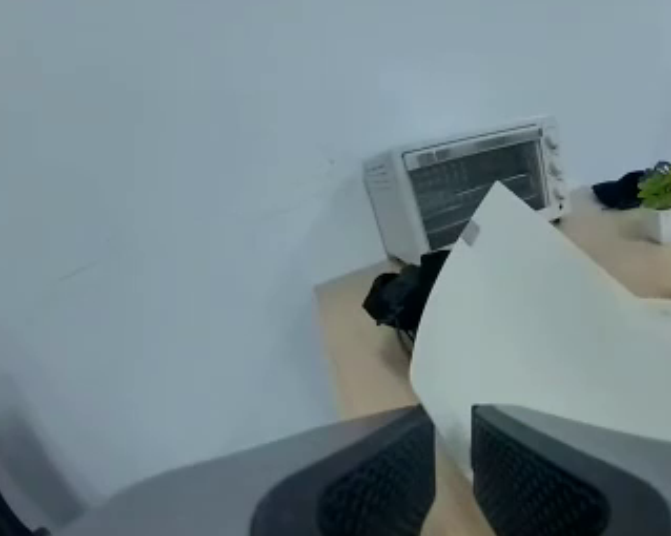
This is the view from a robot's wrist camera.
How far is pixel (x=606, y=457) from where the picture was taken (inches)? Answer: approximately 2 in
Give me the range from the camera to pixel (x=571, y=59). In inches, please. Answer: approximately 31 in
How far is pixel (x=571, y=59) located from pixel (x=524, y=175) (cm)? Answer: approximately 71 cm
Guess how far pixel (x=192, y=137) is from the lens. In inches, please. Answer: approximately 29 in
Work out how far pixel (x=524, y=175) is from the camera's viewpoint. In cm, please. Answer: approximately 59 cm
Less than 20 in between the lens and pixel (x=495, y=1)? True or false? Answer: false
